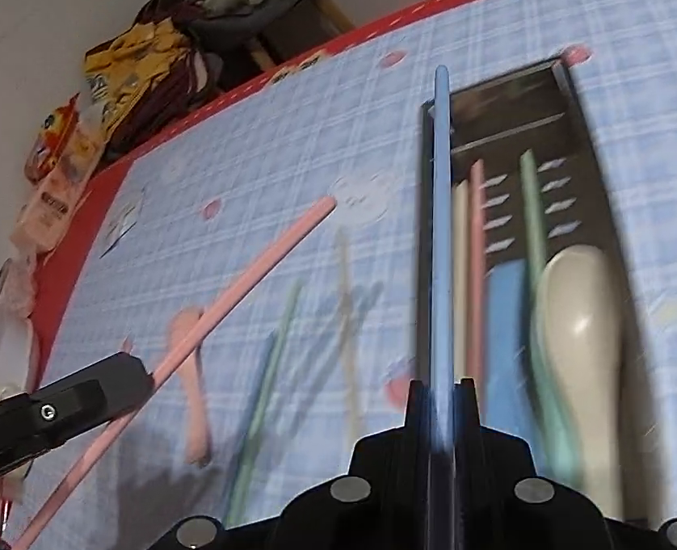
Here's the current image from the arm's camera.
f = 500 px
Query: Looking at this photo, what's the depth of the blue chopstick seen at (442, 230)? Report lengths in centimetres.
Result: 14 centimetres
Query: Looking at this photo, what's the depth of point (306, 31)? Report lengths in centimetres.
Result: 125 centimetres
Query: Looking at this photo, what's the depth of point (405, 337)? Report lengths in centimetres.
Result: 27 centimetres
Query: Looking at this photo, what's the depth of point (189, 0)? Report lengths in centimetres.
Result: 105 centimetres
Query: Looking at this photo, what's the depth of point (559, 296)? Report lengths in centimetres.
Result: 20 centimetres
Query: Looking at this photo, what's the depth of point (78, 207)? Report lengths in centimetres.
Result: 86 centimetres
